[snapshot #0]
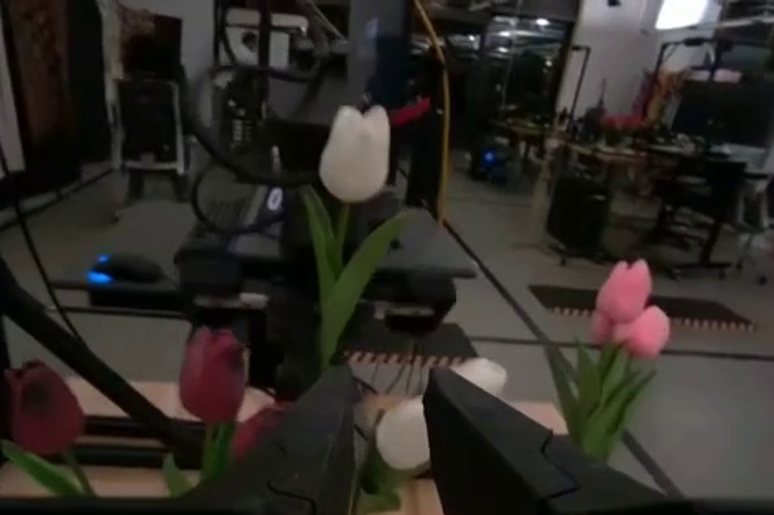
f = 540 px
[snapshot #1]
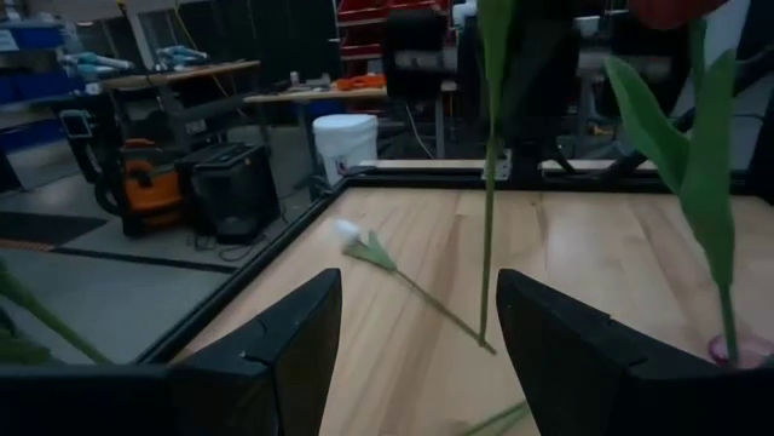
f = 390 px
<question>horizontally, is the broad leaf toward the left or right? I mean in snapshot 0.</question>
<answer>left</answer>
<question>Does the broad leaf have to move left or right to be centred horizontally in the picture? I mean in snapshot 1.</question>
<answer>left</answer>
